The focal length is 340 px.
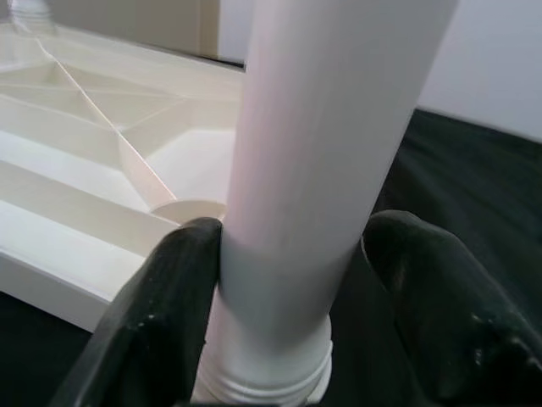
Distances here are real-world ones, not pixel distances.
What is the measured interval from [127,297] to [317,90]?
1.97 inches

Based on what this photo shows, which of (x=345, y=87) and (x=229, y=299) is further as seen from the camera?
(x=229, y=299)

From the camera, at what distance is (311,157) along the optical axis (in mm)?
66

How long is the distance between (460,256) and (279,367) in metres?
0.056

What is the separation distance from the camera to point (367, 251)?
9.2cm

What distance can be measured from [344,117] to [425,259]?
1.34 inches

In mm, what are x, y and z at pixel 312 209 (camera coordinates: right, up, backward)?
(8, -2, -70)

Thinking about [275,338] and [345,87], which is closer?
[345,87]

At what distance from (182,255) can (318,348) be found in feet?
0.176

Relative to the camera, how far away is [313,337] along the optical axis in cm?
9.5

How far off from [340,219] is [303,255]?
0.011m

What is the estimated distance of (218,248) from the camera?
0.279 ft

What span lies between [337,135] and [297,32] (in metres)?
0.019

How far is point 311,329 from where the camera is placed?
91 mm

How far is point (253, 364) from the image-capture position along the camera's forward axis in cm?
9.2

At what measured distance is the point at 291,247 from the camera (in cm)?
7.4

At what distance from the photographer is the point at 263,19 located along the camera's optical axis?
6.4cm

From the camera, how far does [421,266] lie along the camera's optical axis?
0.233ft

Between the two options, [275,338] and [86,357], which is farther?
[275,338]

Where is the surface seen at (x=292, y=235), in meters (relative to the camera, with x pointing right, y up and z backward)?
(0.005, -0.008, -0.073)

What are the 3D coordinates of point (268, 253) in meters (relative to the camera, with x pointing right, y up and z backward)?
(-0.001, -0.012, -0.076)
